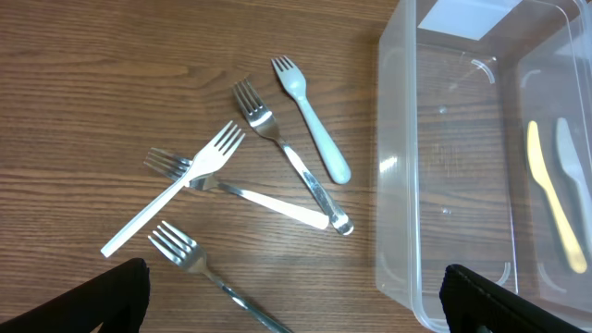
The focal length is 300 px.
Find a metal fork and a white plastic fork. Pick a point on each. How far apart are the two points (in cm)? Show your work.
Metal fork: pixel (257, 114), depth ≈ 31.5 cm
White plastic fork: pixel (289, 73), depth ≈ 32.8 cm
Offset in the image plane ≈ 5.7 cm
Depth offset = 32.8 − 31.5 = 1.3 cm
Distance = √(offset in the image plane² + depth offset²) = √(5.7² + 1.3²) = 5.8 cm
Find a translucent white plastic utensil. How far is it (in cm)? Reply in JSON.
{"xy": [566, 148], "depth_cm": 30.2}
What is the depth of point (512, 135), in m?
0.364
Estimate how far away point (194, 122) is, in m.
0.311
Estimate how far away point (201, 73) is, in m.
0.325
